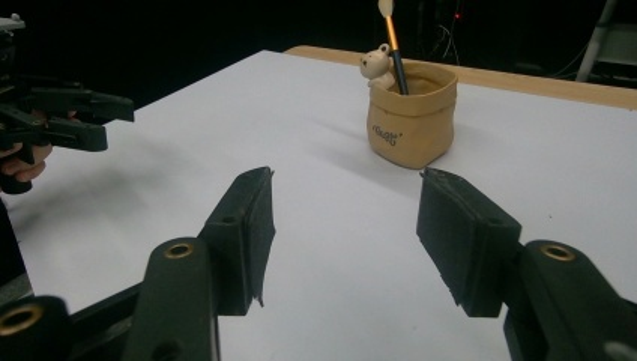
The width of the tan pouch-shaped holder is 7.5 cm.
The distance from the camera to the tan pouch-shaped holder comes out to 27.8 cm.
